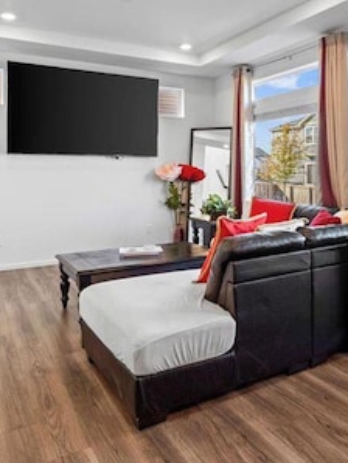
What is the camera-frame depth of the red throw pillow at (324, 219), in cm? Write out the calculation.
Edge pixels: (309, 222), (340, 219)
True span across the view ≈ 23.9 cm
Span in the image = √((340 − 309)² + (222 − 219)²) = 31 px
Focal length ≈ 430 px
Distance from the camera = focal length × true span / span in the image = 430 × 23.9 / 31 = 331.5 cm
